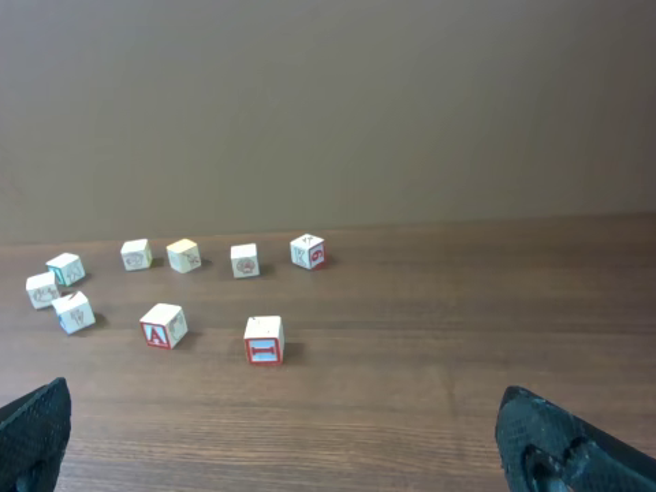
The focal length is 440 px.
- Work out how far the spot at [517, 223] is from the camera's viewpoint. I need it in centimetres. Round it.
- About 60 cm
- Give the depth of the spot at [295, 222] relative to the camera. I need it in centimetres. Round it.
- About 63 cm
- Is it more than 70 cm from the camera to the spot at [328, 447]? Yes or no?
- No
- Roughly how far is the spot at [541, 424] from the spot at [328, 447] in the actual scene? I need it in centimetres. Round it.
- About 25 cm
